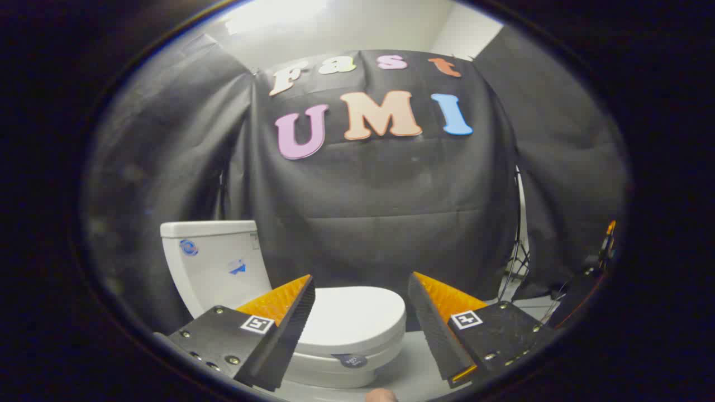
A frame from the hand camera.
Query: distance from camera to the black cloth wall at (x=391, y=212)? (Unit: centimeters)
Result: 76.6
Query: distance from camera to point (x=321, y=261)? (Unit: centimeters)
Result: 80.1
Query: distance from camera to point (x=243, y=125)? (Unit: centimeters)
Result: 82.2
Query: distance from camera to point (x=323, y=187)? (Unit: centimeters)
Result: 81.9
